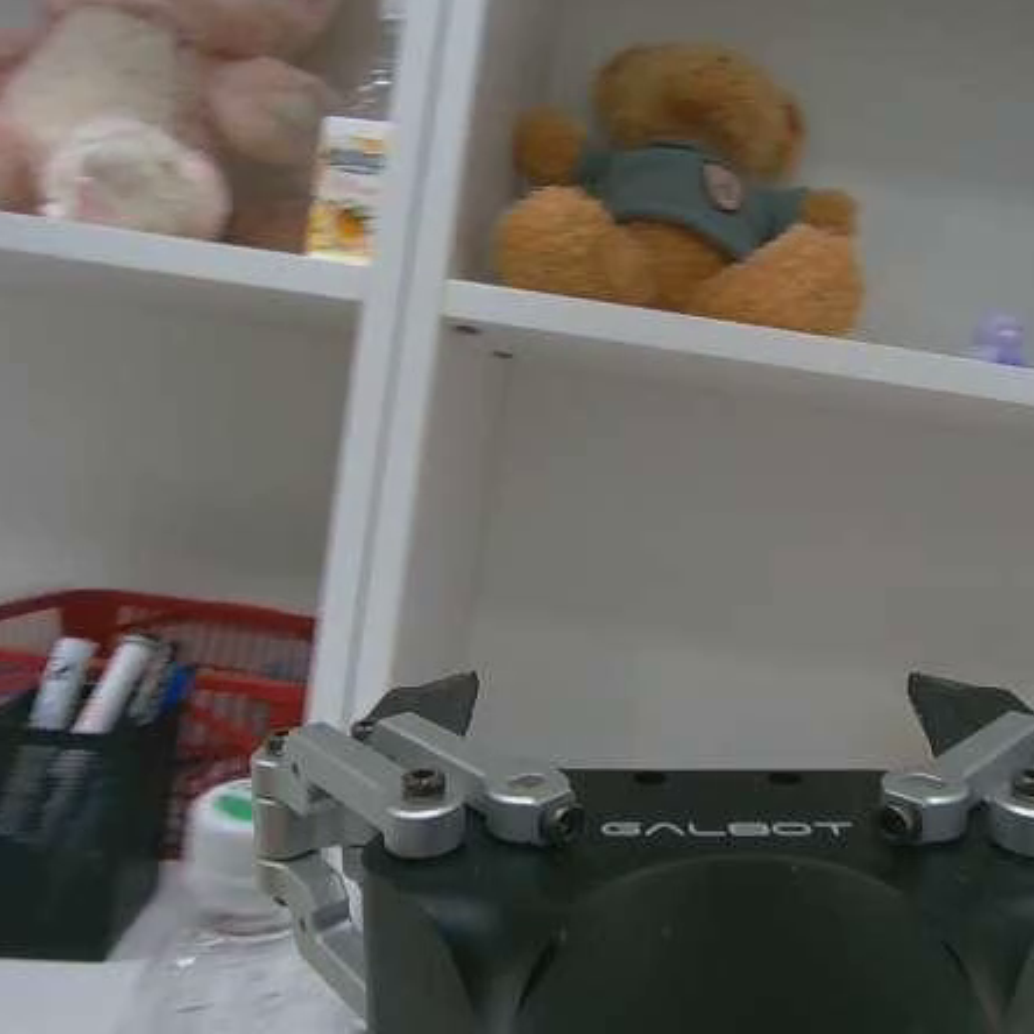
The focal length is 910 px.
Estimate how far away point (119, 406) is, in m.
0.675
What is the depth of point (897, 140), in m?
0.675
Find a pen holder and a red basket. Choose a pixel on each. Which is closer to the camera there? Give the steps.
Pen holder: pixel (64, 811), depth ≈ 42.2 cm
Red basket: pixel (250, 650), depth ≈ 67.2 cm
Compare the depths: 42.2 < 67.2
Closer: pen holder
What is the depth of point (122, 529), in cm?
68.0
